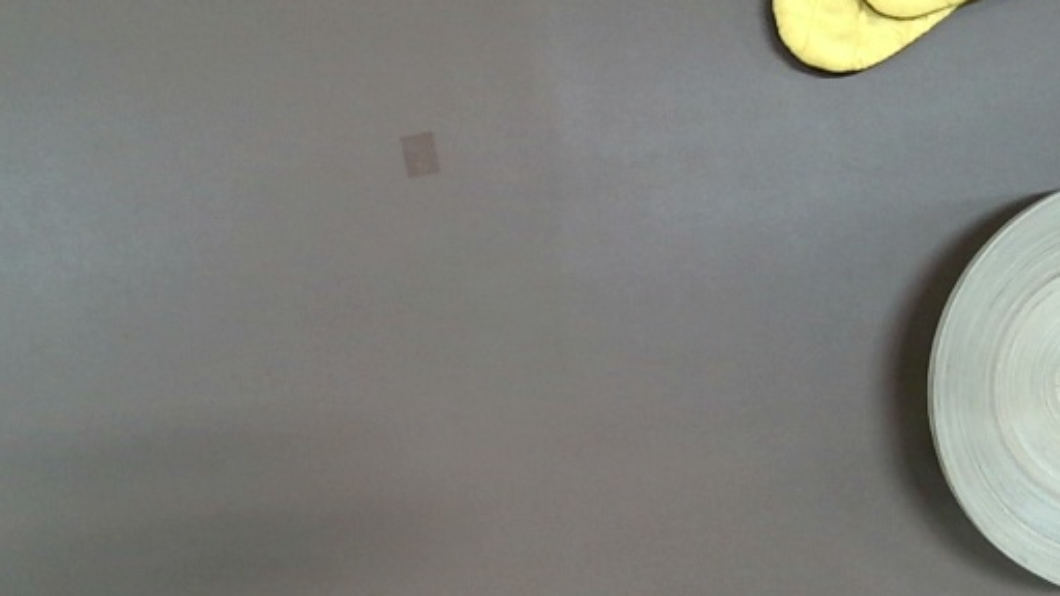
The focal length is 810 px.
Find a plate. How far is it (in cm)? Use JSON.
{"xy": [1036, 352], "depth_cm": 56.7}
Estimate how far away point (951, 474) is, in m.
0.552
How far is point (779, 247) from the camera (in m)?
0.583
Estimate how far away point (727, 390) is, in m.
0.588
